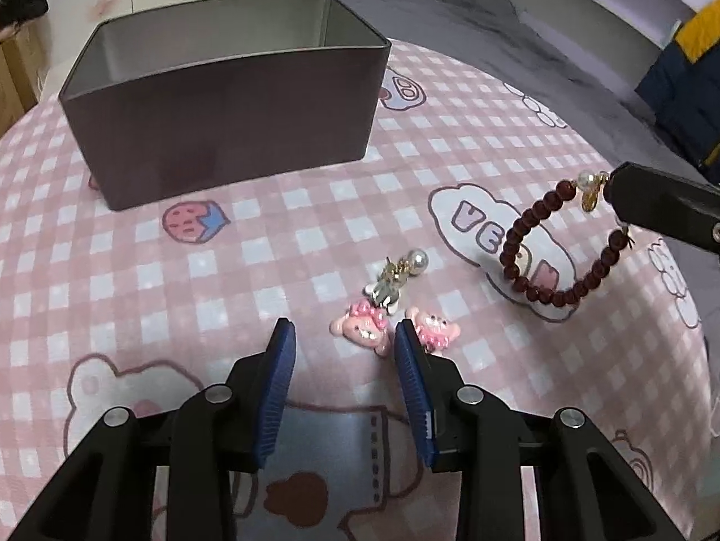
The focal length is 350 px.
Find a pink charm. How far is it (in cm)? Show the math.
Position in the image: (363, 326)
Edge pixels: (357, 344), (373, 307)
Size in the image = √((373 - 357)² + (344 - 307)²) = 40 px
True size ≈ 1.5 cm
Distance = focal length × true size / size in the image = 350 × 1.5 / 40 = 13.1 cm
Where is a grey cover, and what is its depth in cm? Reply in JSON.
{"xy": [469, 21], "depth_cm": 96.5}
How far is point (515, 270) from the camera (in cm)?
14.1
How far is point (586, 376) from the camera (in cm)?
12.8
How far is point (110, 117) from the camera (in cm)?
10.6
